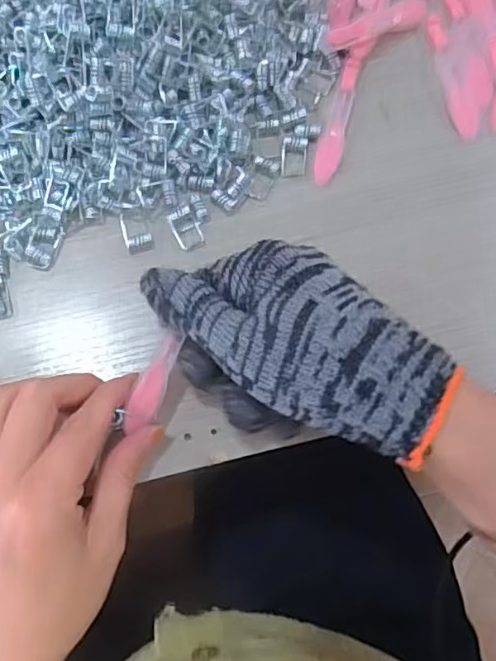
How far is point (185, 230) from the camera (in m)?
0.315
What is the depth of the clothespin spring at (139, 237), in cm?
31.7
